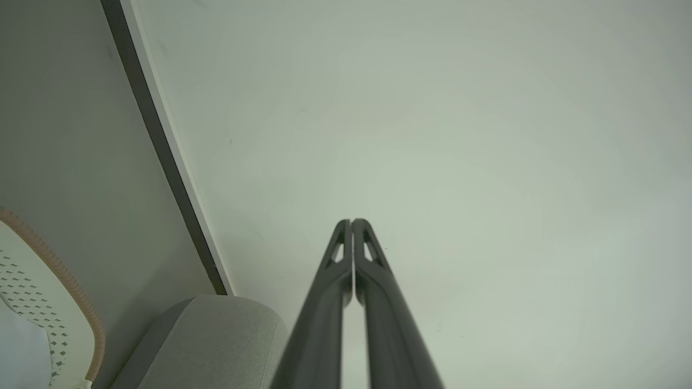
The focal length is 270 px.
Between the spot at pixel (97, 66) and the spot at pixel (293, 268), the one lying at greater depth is the spot at pixel (293, 268).
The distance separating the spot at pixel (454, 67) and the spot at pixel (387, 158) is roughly 0.239 metres.
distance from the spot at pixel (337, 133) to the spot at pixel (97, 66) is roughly 0.504 metres
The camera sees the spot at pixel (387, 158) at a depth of 0.659 metres.
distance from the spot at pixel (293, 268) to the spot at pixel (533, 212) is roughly 0.752 metres
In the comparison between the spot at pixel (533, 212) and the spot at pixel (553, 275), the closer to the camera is the spot at pixel (533, 212).
